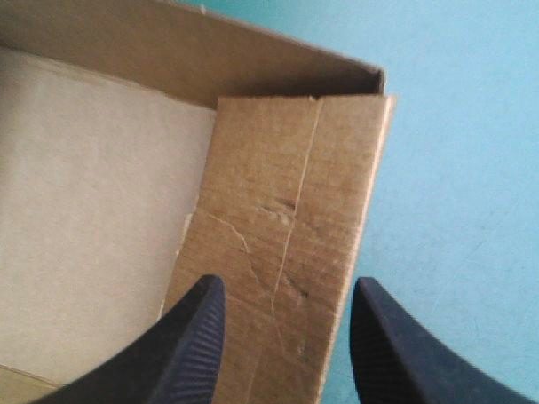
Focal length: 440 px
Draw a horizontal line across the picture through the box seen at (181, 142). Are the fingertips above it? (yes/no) no
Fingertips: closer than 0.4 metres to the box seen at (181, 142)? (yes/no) yes
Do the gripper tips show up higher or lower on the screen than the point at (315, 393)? higher
